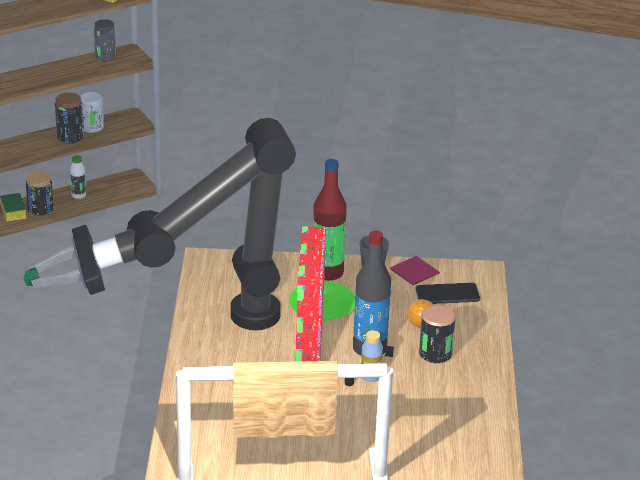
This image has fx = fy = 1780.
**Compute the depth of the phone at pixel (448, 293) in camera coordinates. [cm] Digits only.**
412

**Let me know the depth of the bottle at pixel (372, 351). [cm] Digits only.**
380

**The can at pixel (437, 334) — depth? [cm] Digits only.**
386

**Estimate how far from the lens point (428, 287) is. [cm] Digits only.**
413

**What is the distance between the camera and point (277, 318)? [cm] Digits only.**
400

